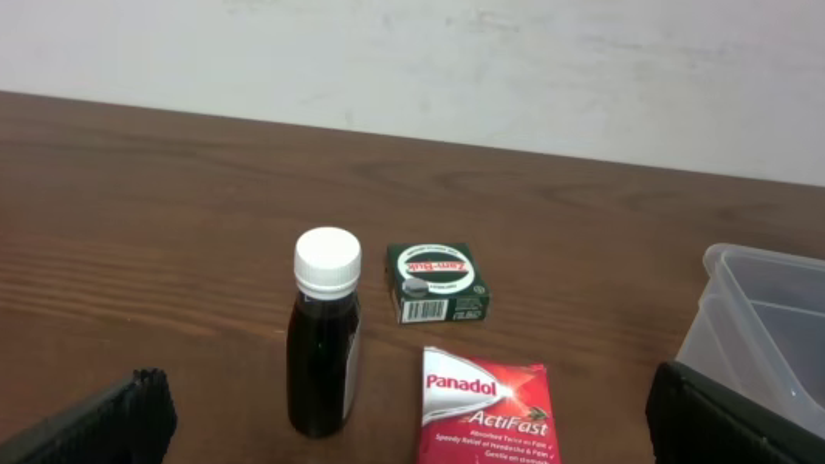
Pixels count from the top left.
1. Which is closer to the gripper's jaws: the packet @ (489, 449), or the container @ (782, 367)?
the packet
2. Is the gap between the fingertips and the bottle smaller than 88 mm? (Y/N)
N
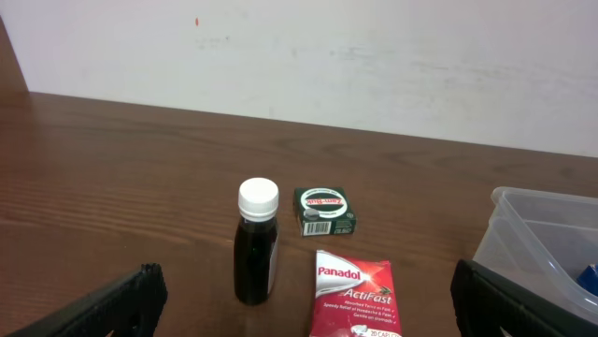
3. Which is closer to the gripper's jaws: the container @ (538, 246), or the bottle?
the bottle
4. Is the gap between the fingertips and the packet @ (356, 312) smaller than 70 mm? (Y/N)
N
